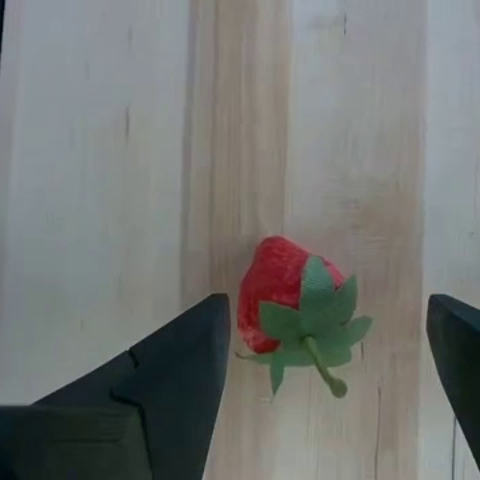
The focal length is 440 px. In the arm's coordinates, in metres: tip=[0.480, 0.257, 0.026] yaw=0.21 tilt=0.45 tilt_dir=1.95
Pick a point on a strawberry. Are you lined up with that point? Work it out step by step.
Strawberry: pixel (299, 331)
Where the gripper would land: (342, 314)
Gap right in the image: about -0.010 m
Gap up in the image: about -0.004 m
Image right, in the arm's axes = (cos(yaw), sin(yaw)) = (cos(0.21), sin(0.21)) = (0.978, 0.208)
Image up, in the arm's axes = (-sin(yaw), cos(yaw)) = (-0.208, 0.978)
Move = gap right * image right + gap up * image up = -0.010 * (0.978, 0.208) + (-0.004) * (-0.208, 0.978) = (-0.009, -0.006) m
Target = tip + move = (0.480, 0.257) + (-0.009, -0.006) = (0.471, 0.251) m
Length of the move = sqrt((-0.009)^2 + (-0.006)^2) = 0.011 m
Lined up (within 0.02 m)? 0.011 < 0.02, so yes
